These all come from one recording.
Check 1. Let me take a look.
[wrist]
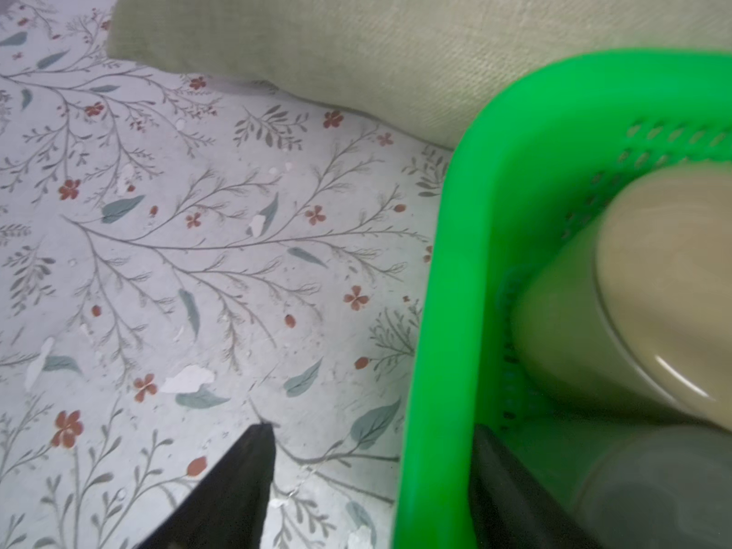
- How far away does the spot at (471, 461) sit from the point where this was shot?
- 86mm
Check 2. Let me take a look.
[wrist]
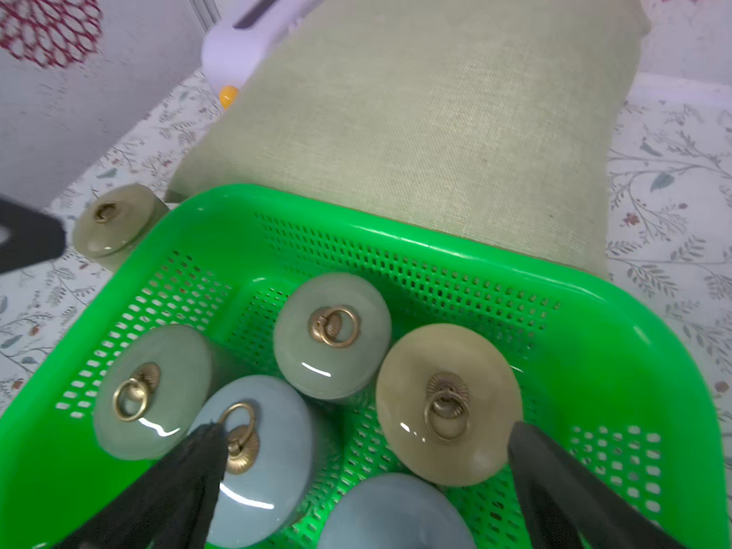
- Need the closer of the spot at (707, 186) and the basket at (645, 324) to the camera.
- The basket at (645, 324)
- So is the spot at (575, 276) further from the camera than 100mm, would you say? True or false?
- True
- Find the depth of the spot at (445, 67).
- 242mm
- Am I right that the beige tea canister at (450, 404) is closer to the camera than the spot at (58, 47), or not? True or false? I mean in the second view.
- True
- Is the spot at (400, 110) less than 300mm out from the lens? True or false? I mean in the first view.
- True
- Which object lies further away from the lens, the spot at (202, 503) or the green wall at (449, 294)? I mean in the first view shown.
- The green wall at (449, 294)
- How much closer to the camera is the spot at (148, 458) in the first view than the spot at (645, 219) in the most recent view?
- 133mm
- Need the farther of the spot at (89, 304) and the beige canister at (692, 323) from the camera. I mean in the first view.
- The spot at (89, 304)
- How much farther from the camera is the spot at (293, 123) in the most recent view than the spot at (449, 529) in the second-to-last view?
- 184mm
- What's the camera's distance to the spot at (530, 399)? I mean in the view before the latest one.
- 157mm
